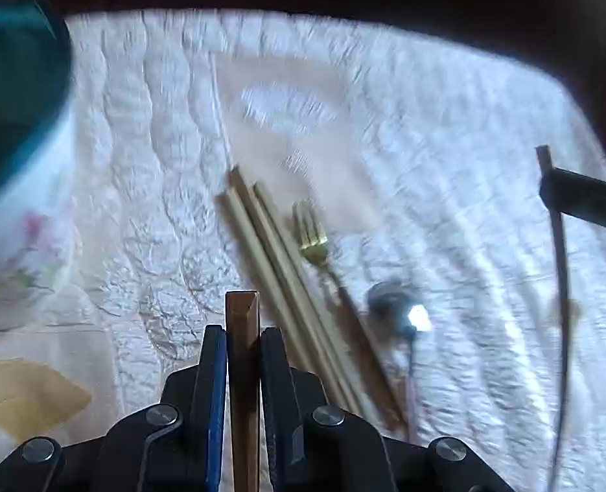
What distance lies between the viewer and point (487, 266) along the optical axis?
11.03 inches

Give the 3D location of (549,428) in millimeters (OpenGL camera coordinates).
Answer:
(183, -127, -226)

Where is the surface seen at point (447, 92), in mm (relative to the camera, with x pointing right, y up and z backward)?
(135, 137, -329)

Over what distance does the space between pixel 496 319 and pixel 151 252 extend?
231 mm

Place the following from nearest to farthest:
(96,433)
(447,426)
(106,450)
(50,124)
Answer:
(106,450)
(50,124)
(96,433)
(447,426)

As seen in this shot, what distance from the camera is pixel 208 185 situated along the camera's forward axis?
23.4 cm

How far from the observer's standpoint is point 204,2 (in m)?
0.73

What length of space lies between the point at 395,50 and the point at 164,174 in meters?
0.22

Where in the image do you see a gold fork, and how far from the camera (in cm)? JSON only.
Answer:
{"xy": [314, 237], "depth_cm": 24.2}

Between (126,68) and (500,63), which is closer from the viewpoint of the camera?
(126,68)

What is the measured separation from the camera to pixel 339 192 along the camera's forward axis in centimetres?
26.5

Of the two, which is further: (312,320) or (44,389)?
(312,320)

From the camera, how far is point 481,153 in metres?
0.34

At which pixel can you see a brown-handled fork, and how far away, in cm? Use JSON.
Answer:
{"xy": [244, 445], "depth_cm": 10.8}

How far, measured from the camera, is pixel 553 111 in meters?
0.40

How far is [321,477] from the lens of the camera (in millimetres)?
70

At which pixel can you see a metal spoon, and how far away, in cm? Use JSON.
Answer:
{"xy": [398, 315], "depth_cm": 23.5}

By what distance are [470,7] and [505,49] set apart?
0.516ft

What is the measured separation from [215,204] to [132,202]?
0.160 feet

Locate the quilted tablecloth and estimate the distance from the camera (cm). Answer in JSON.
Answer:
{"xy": [149, 224], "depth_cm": 21.1}

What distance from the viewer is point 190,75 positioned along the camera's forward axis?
0.777 feet
